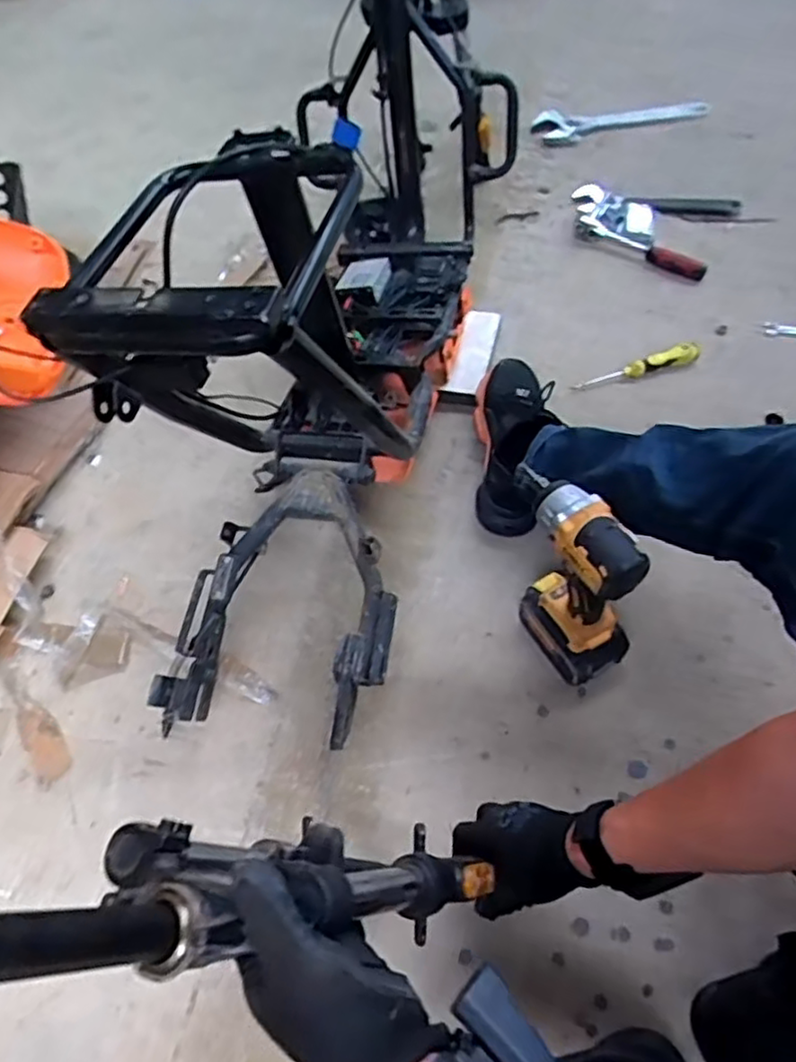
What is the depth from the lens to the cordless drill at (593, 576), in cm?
74.4
